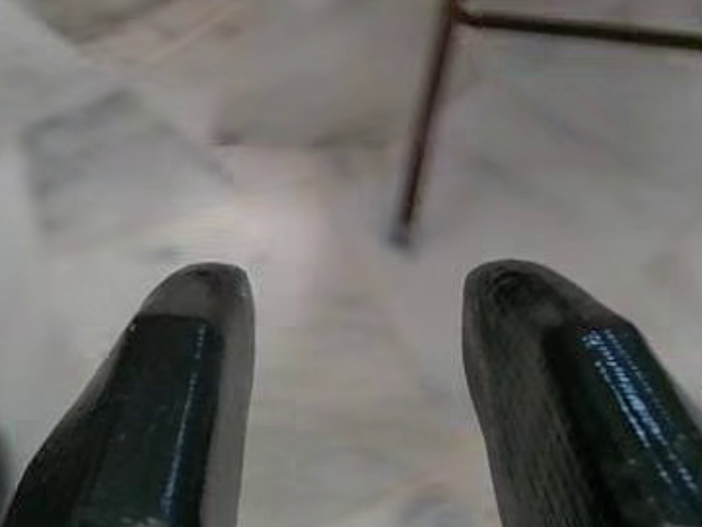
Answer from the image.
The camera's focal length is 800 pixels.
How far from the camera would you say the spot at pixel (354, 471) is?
77.6 centimetres

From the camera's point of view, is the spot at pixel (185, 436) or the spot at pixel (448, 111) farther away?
the spot at pixel (448, 111)

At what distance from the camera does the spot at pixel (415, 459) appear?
77.8 centimetres

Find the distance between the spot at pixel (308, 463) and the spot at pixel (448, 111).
42.7 centimetres

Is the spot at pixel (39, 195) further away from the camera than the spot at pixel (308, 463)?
yes

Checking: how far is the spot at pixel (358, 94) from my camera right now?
94.0 centimetres

